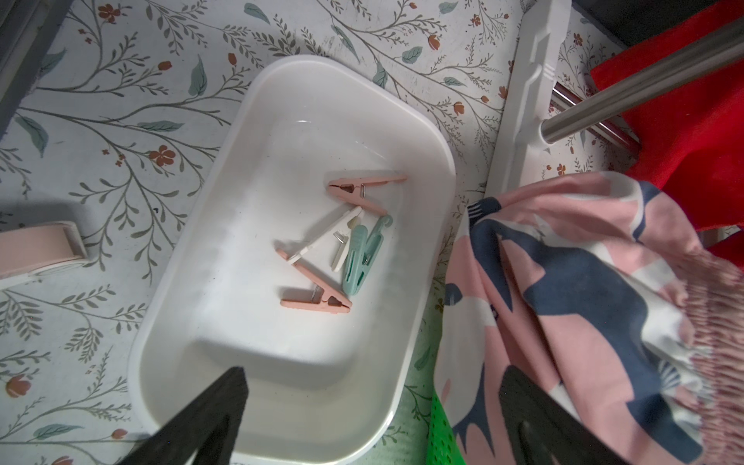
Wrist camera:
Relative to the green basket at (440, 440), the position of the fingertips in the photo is higher.
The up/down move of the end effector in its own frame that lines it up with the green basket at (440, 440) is 16.9 cm down.
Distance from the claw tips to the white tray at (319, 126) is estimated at 20.3 cm.
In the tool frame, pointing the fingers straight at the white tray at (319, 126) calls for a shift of 4.7 cm left and 6.1 cm up.
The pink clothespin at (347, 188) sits 17.1 cm from the gripper's fingertips.
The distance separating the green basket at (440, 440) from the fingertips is 19.2 cm.
